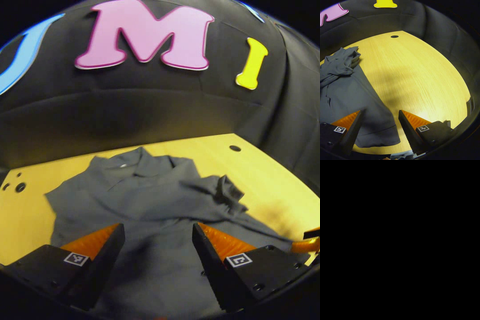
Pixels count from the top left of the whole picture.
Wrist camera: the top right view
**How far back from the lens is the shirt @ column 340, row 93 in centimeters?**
18.0 centimetres.

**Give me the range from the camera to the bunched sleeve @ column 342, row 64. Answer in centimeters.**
20.2 centimetres.

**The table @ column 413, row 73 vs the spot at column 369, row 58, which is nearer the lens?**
The table @ column 413, row 73.

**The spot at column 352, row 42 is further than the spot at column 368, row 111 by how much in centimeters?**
23.5 centimetres.

